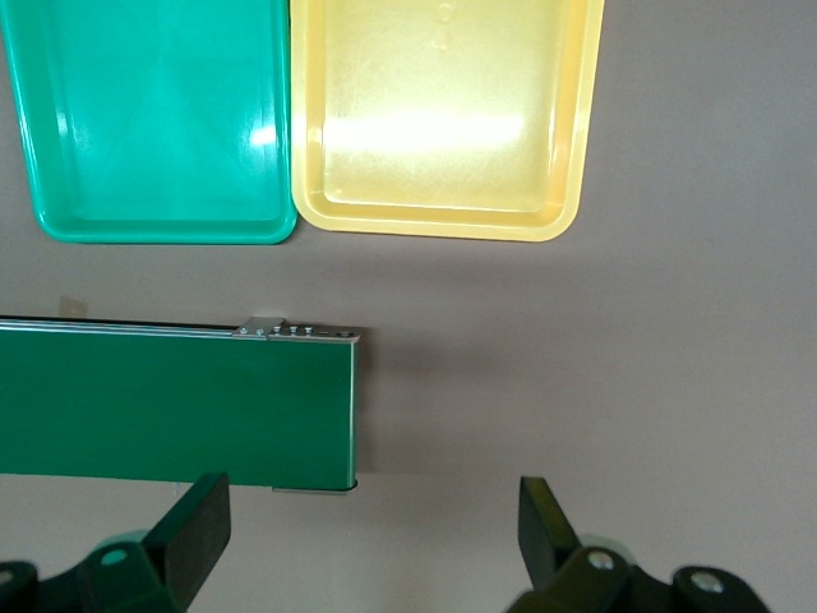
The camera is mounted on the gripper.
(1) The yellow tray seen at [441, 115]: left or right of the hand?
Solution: Right
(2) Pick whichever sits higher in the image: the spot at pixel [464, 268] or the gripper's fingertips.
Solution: The spot at pixel [464, 268]
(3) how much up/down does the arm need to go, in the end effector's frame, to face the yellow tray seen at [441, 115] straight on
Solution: Up by 20.5 centimeters
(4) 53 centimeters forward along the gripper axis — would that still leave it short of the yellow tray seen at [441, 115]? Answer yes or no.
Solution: No
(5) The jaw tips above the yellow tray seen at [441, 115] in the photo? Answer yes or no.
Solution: No
